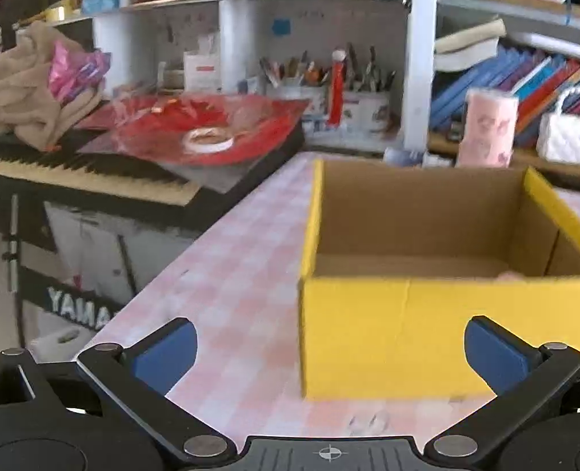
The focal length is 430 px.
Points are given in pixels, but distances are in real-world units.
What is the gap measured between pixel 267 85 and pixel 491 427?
0.995 meters

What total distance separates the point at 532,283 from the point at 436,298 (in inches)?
2.56

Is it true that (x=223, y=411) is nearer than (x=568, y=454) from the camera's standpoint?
No

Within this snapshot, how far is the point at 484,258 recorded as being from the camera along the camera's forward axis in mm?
476

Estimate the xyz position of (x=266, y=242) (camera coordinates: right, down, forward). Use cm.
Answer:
(-2.9, 0.9, 52.5)

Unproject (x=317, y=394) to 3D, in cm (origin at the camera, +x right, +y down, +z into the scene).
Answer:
(1.9, 12.2, 31.2)

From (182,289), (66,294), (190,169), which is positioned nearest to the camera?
(182,289)

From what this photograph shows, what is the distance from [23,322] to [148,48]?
37.62 inches

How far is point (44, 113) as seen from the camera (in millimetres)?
837

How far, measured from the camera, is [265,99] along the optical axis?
2.743ft

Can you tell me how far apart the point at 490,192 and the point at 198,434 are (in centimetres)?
44.3

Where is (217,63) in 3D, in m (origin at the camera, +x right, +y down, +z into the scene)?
(-0.172, -0.388, 0.907)

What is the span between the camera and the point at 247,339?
0.377 meters

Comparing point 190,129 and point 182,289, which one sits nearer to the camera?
point 182,289

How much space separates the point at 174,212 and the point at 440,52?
535mm

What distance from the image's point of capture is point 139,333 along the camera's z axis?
0.384 m

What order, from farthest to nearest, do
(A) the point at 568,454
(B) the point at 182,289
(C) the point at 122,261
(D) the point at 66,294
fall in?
(C) the point at 122,261 > (D) the point at 66,294 > (B) the point at 182,289 > (A) the point at 568,454

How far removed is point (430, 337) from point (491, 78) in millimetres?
633

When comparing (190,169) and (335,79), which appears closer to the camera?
(190,169)

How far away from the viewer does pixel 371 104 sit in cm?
88.6

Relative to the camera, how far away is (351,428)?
29.1cm

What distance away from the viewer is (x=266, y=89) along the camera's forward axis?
973 mm

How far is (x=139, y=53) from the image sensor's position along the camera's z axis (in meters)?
1.112
